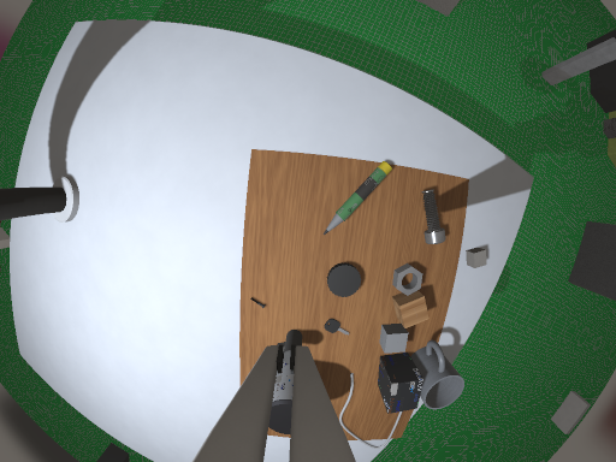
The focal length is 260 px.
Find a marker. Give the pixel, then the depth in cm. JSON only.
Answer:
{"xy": [360, 195], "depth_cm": 34.4}

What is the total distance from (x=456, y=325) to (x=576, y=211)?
190.9 centimetres

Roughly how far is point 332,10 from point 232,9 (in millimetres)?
575

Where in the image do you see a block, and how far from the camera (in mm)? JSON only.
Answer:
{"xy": [410, 308], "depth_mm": 339}

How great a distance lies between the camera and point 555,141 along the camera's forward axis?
1146mm

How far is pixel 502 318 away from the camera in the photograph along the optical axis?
128.9 centimetres

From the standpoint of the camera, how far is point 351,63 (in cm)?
114.0

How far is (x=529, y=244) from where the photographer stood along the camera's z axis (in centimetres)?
123.2

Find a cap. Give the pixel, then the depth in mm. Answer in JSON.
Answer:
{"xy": [343, 279], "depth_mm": 361}

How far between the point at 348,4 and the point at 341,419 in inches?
70.08

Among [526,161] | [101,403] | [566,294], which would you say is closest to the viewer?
[101,403]

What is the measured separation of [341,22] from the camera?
1.108m

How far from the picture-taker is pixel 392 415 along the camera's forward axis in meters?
0.407

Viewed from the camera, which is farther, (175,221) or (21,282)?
(21,282)

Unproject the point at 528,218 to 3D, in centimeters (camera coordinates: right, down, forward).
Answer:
(134.8, -7.7, 121.3)

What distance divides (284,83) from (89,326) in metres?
0.604

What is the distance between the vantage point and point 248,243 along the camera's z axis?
14.62 inches

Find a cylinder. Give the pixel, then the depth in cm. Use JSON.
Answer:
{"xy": [291, 339], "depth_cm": 35.3}

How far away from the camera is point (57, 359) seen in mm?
419

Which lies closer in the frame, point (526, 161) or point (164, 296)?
point (164, 296)

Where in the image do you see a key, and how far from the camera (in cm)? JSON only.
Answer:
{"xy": [335, 326], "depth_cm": 38.1}

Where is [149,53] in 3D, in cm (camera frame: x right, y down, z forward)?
(-28.3, -31.7, 33.6)

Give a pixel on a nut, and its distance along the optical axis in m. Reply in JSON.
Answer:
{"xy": [414, 282], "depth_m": 0.363}
